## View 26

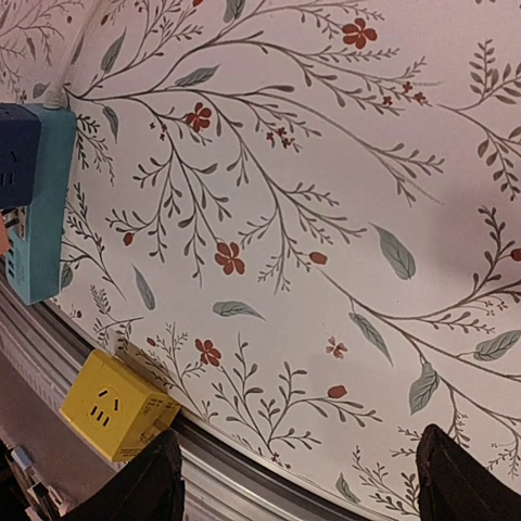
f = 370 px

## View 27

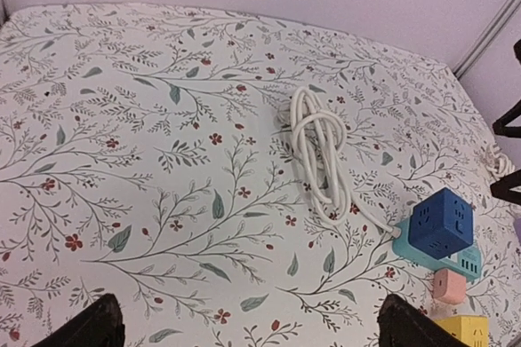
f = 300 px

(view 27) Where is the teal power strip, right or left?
Right
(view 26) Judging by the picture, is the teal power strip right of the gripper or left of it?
Left
